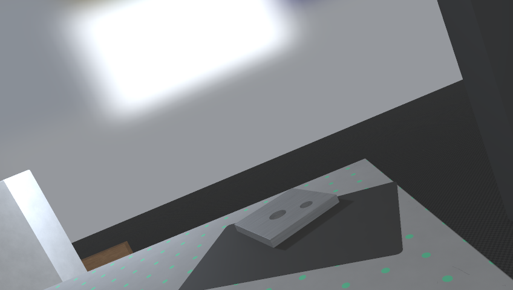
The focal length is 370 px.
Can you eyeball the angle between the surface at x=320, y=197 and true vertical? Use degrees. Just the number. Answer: 90
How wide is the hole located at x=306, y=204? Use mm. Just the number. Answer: 29
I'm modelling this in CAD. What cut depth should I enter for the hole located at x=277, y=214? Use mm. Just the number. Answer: 10
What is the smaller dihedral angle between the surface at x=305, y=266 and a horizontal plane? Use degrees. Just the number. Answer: 0
